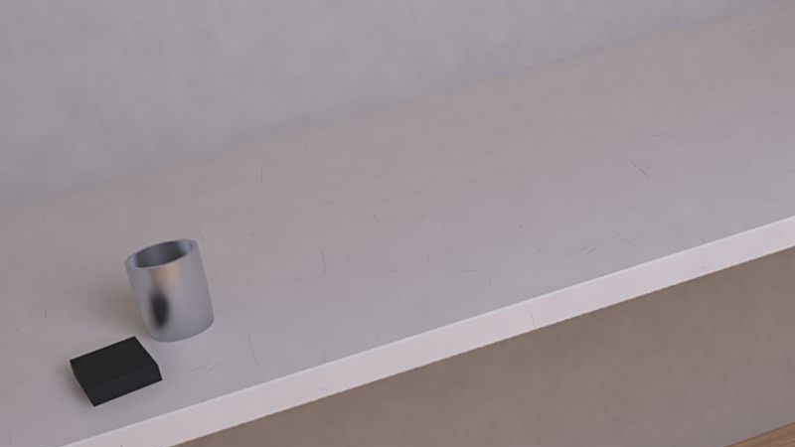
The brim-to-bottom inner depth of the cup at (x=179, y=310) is 6.7 centimetres.
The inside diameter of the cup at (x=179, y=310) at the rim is 6.0 centimetres.
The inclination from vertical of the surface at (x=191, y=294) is 2 deg.
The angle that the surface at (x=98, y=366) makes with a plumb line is 90 deg.
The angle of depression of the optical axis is 20 deg.
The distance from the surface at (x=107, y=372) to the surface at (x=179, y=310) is 9.2 centimetres.
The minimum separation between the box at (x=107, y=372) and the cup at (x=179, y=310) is 1.9 centimetres.
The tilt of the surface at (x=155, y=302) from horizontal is 88 deg.
